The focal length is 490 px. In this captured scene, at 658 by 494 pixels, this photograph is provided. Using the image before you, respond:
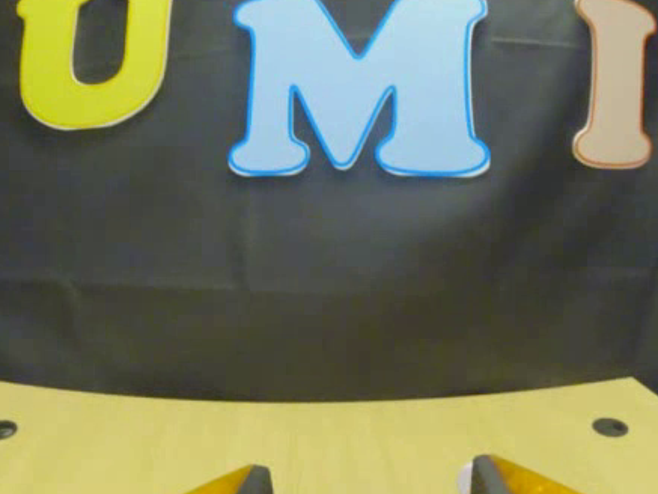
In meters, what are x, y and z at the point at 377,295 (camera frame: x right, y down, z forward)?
(0.070, 0.081, 0.696)

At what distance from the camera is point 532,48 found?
0.614 meters

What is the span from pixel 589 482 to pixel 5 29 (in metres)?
1.189

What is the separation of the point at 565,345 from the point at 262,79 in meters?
0.661

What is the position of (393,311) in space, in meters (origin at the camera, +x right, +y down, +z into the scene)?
(0.095, 0.107, 0.700)

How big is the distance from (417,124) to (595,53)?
0.315m

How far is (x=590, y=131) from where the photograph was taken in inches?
24.72

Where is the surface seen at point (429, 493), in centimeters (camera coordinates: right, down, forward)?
(11.5, 33.2, 49.6)

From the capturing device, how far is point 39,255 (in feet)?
2.319

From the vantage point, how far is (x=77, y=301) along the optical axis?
0.722 m

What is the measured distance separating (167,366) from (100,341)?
0.425 ft

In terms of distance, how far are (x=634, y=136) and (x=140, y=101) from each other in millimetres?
747

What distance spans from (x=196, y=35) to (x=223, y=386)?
0.620 m

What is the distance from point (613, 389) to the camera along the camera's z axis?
2.360 ft

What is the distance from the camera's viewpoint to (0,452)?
49.9cm

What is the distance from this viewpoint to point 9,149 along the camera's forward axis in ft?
2.188

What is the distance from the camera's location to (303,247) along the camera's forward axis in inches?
26.85

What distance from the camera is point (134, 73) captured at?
63.0cm
